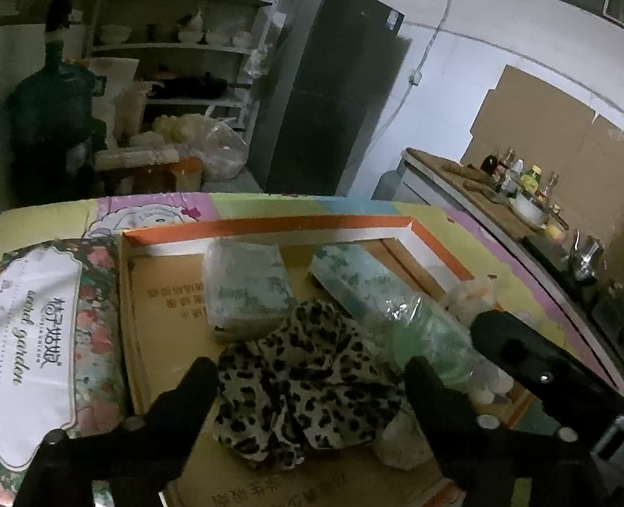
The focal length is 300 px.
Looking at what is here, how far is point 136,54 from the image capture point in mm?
1286

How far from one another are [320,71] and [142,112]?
1020 millimetres

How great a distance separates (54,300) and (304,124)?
186.4 centimetres

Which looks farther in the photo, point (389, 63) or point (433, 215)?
point (389, 63)

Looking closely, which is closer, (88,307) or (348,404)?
(88,307)

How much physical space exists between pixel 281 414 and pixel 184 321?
9.4 centimetres

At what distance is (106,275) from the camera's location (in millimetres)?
130

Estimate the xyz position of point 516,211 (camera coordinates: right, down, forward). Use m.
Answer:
(0.775, -0.178, 0.960)

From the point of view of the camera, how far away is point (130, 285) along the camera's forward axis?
183 millimetres

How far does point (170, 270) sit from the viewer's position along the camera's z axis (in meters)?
0.20

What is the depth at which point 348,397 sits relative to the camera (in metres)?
0.14

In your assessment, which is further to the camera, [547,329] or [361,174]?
[361,174]

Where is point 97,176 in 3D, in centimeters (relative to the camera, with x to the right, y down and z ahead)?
(-59.2, -22.7, 66.9)

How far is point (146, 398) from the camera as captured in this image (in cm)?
12.5

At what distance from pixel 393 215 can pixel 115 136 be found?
1162 millimetres

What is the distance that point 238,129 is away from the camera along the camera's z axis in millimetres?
1761

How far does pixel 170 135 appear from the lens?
0.99 metres

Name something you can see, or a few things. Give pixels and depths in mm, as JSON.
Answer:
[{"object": "leopard-print cloth", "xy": [307, 380], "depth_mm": 139}]
